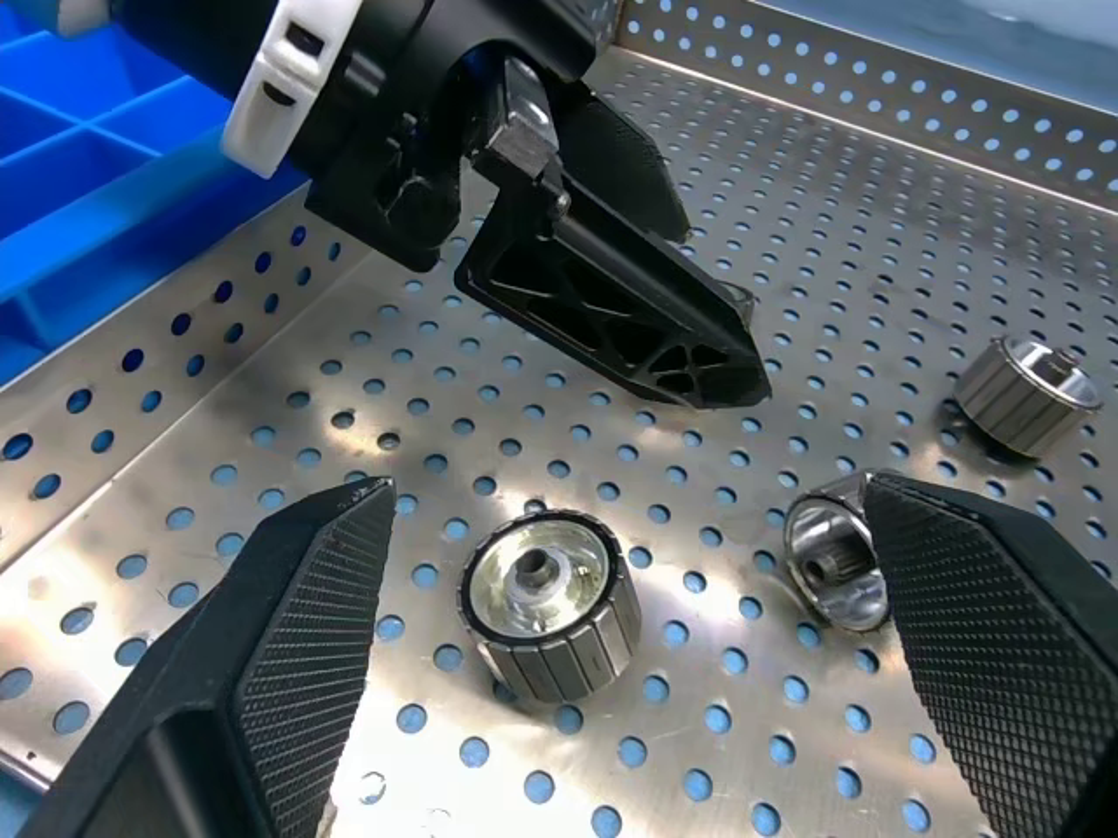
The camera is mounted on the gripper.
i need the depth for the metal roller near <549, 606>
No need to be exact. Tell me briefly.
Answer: 6 in, roughly.
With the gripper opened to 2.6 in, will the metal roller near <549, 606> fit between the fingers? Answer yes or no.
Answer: yes
